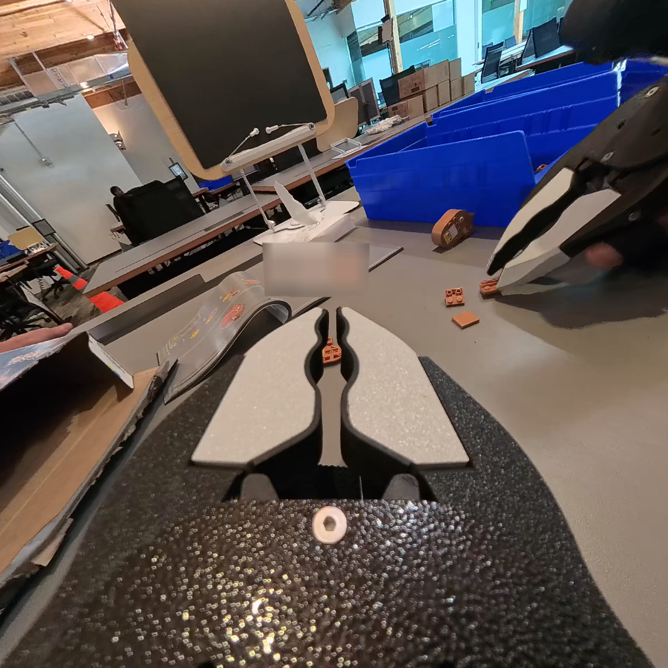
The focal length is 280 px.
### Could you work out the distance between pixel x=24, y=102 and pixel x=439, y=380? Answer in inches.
302.4 in

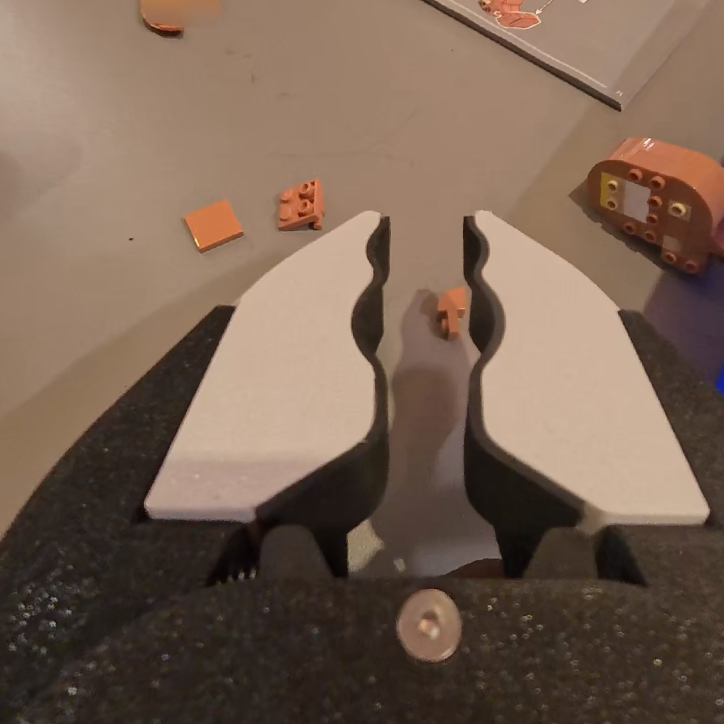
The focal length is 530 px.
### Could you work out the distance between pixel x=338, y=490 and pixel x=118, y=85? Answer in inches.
8.6 in

